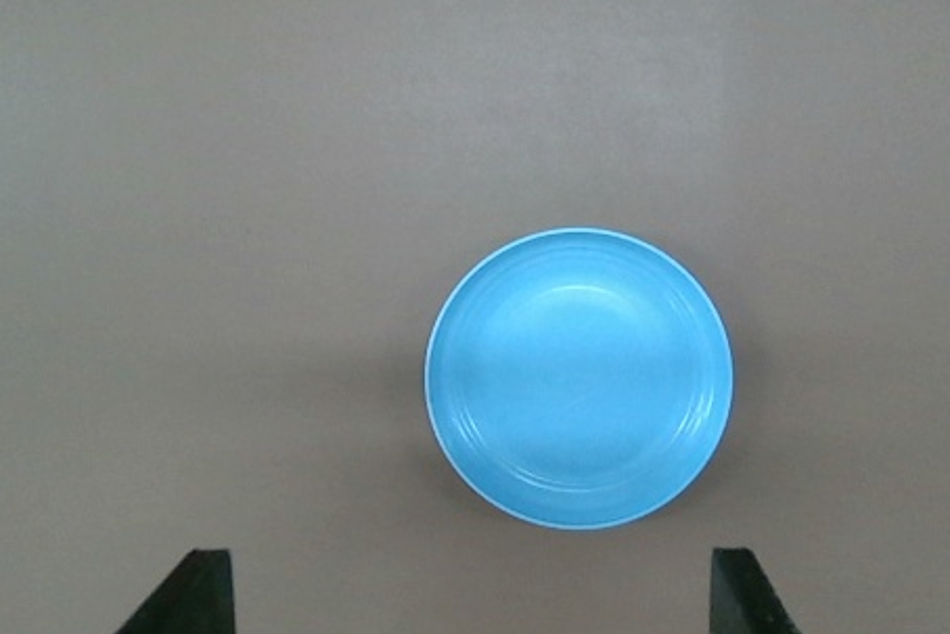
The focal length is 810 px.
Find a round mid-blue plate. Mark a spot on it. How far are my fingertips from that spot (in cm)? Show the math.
Where the fingertips would meet: pixel (474, 566), depth ≈ 16.4 cm
Round mid-blue plate: pixel (576, 354), depth ≈ 53.4 cm
Forward = object depth − fingertip depth = 53.4 − 16.4 = 37.0 cm
Right of the fingertips ≈ 4.4 cm
Down from the fingertips ≈ 0.0 cm
Distance = √(forward² + right² + down²) = √(37.0² + 4.4² + 0.0²) = 37.3 cm
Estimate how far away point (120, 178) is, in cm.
54.2
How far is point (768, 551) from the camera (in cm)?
54.9
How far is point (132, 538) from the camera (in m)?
0.565
